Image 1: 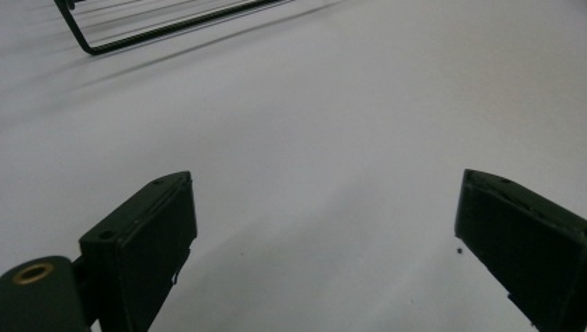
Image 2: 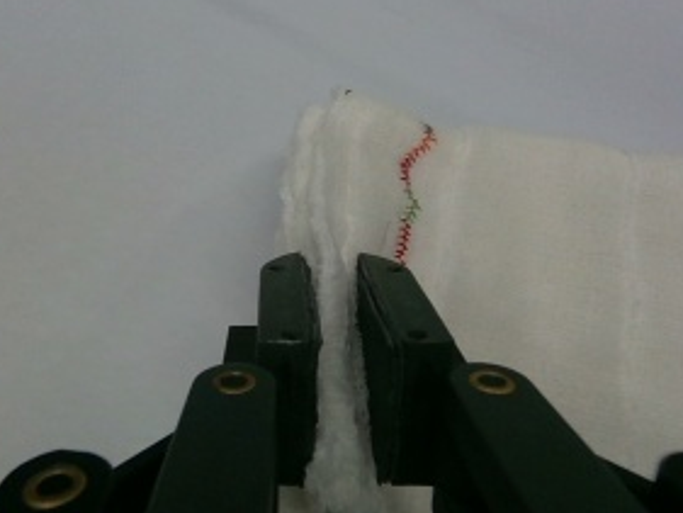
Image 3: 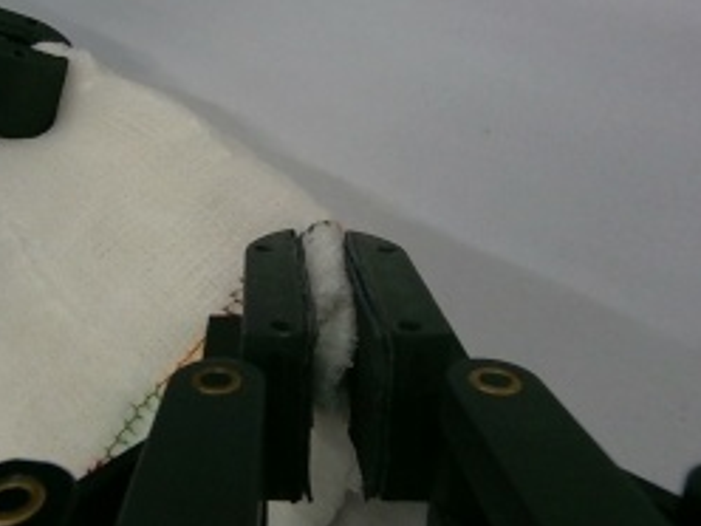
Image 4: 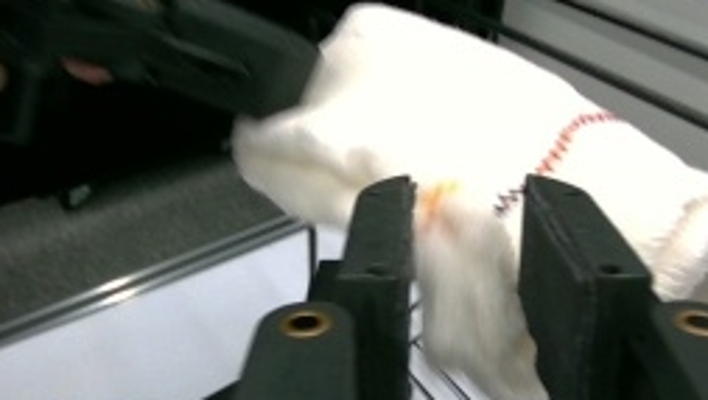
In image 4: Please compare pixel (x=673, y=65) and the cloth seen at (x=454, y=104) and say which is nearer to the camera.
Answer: The cloth seen at (x=454, y=104).
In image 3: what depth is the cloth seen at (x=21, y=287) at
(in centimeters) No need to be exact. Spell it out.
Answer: Thirteen centimetres.
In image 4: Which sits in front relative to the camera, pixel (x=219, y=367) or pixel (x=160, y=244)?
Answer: Pixel (x=219, y=367).
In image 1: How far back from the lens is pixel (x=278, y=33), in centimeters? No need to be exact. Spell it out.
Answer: Twenty-two centimetres.
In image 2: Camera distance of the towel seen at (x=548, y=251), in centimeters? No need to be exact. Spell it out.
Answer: Twelve centimetres.
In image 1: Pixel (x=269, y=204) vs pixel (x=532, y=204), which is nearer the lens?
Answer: Pixel (x=532, y=204).
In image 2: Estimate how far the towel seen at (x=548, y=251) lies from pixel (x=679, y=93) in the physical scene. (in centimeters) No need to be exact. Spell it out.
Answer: Thirteen centimetres.
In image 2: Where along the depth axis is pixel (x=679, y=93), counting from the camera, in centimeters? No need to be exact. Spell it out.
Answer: Twenty-one centimetres.
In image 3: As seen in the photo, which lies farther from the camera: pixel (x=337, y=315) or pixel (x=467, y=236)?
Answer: Pixel (x=467, y=236).
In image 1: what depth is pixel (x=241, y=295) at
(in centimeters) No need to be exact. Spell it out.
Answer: Eleven centimetres.
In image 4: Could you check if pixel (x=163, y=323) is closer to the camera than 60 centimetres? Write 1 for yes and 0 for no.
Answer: 1
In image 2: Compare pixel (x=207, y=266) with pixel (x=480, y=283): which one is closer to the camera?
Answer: Pixel (x=480, y=283).
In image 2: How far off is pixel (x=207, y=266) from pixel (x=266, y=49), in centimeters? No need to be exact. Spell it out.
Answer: Ten centimetres.
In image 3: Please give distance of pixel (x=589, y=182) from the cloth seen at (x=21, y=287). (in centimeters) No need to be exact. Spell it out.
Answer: Twelve centimetres.
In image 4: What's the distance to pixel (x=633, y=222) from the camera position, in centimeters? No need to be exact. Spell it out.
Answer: Ten centimetres.
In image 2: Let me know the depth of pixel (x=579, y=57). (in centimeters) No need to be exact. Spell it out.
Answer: Twenty-two centimetres.
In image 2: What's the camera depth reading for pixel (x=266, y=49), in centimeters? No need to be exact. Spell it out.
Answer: Twenty-one centimetres.
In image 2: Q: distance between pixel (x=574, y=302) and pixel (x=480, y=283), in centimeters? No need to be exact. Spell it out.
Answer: Two centimetres.
